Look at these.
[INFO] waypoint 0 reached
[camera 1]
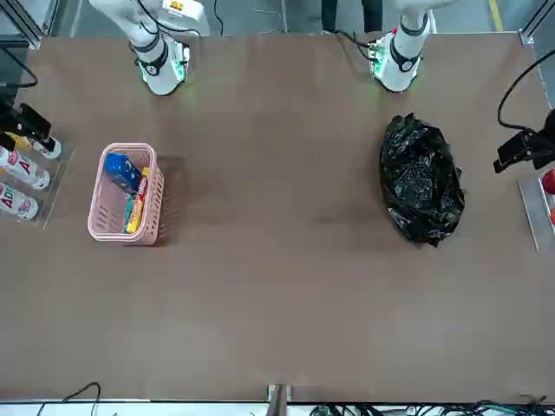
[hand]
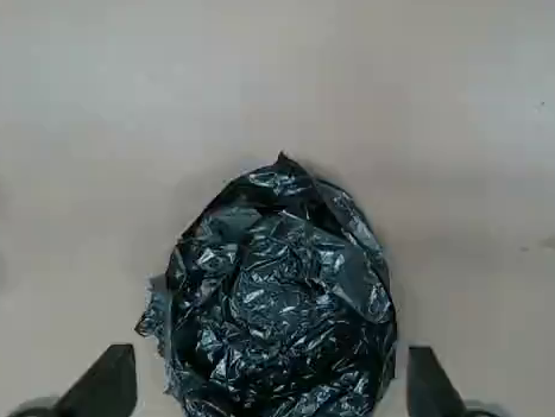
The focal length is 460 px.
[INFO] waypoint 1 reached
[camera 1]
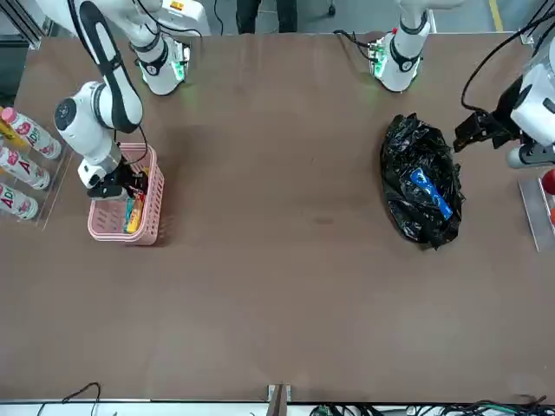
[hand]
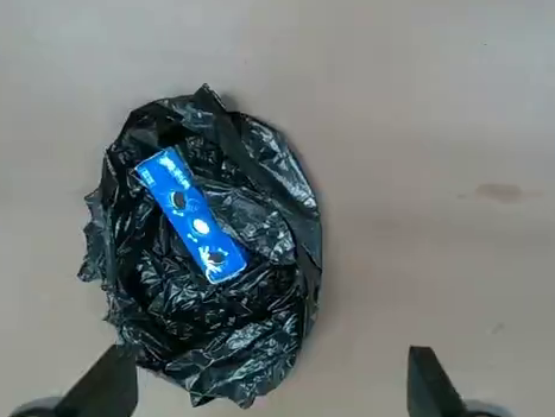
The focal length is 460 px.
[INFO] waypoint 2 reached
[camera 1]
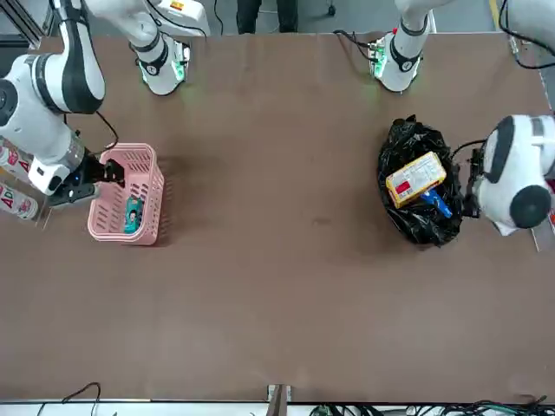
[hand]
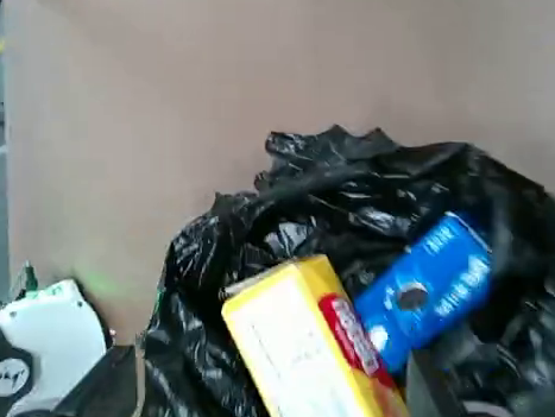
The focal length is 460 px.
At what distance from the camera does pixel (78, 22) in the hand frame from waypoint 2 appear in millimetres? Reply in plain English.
Depth: 662 mm.
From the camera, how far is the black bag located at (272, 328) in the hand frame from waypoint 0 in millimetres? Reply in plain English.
626 mm.
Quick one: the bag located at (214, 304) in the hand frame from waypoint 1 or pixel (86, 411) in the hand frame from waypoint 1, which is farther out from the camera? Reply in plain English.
The bag located at (214, 304) in the hand frame from waypoint 1 is the more distant one.
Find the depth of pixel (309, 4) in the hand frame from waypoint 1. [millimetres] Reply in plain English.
That's 558 mm.
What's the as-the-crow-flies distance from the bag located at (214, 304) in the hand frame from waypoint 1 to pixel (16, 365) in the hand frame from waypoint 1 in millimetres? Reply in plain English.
Around 329 mm.
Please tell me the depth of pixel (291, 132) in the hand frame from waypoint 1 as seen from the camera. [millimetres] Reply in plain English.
About 600 mm from the camera.
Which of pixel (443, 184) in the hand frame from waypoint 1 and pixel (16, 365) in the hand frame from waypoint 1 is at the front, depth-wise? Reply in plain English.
Pixel (443, 184) in the hand frame from waypoint 1 sits closer.
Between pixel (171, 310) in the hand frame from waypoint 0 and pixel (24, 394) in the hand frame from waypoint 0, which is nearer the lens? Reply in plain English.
Pixel (171, 310) in the hand frame from waypoint 0 is the nearer one.
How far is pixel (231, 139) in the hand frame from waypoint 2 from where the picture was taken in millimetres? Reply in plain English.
492 mm, roughly.
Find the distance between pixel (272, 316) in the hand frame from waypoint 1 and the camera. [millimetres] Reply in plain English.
I'd say 621 mm.
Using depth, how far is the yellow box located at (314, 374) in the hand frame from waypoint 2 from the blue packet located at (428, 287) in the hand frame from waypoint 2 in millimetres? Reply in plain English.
Best guess: 100 mm.
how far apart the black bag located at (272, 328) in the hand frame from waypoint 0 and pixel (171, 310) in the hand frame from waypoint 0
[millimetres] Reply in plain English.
I'd say 138 mm.
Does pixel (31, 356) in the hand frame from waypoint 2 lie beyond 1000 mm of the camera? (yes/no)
No.
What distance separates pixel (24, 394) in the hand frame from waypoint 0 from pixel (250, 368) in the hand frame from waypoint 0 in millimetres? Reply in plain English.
Roughly 333 mm in a straight line.
